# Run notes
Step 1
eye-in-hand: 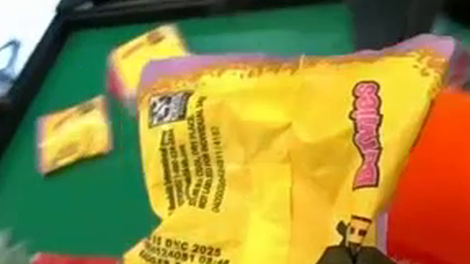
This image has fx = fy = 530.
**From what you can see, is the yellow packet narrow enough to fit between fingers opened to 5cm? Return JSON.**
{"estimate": false}

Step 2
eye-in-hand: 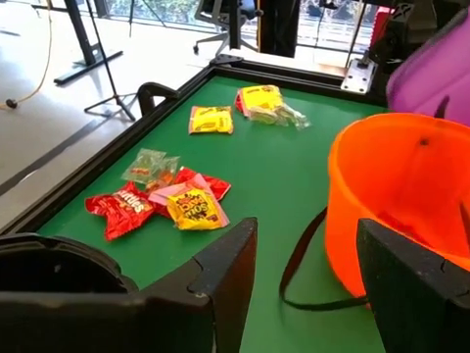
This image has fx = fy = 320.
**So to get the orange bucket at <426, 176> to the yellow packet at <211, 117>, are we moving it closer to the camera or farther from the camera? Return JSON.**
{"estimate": "farther"}

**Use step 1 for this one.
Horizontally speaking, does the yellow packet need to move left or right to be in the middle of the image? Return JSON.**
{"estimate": "right"}

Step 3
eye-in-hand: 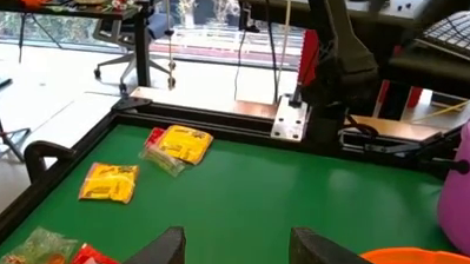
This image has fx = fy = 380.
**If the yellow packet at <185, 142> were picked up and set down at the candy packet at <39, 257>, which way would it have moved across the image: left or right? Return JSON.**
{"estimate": "left"}

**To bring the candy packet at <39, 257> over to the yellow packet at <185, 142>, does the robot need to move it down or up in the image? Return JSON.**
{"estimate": "up"}

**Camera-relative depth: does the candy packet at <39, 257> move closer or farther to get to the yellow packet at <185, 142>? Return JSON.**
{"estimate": "farther"}

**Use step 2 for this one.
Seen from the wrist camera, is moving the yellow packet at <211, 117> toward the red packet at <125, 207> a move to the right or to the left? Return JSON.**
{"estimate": "left"}

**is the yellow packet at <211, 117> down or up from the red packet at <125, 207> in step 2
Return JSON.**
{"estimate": "up"}

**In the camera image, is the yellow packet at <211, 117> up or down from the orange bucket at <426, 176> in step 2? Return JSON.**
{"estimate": "up"}

